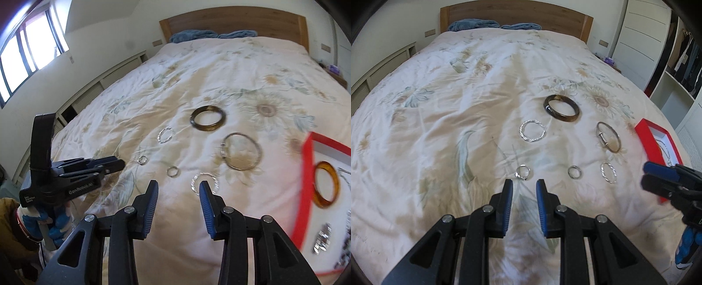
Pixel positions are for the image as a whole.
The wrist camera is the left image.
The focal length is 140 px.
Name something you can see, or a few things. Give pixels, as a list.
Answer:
- red tray (307, 175)
- smaller twisted hoop (166, 135)
- amber bangle (326, 184)

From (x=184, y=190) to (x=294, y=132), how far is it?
0.23 metres

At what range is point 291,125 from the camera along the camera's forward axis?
19.6 centimetres

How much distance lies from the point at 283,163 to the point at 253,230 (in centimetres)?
16.5

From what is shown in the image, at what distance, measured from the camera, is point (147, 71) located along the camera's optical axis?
2.531 feet

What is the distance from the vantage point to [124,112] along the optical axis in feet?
1.30

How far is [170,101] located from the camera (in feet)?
1.14

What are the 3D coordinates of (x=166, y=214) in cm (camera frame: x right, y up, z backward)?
(-1.7, -9.1, -17.4)

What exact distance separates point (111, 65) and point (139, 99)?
1445mm

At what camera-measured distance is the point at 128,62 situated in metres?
1.54

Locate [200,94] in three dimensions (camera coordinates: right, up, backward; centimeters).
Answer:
(6.0, 15.3, -35.6)

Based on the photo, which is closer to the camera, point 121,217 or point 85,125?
point 121,217

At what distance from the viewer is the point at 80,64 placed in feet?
3.14

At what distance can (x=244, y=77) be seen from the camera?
1.200 feet

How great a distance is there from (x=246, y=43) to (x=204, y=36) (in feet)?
1.56

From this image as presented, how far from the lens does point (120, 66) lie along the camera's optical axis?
1.44 metres

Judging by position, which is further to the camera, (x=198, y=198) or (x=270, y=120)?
(x=270, y=120)

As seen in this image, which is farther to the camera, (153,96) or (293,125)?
(153,96)
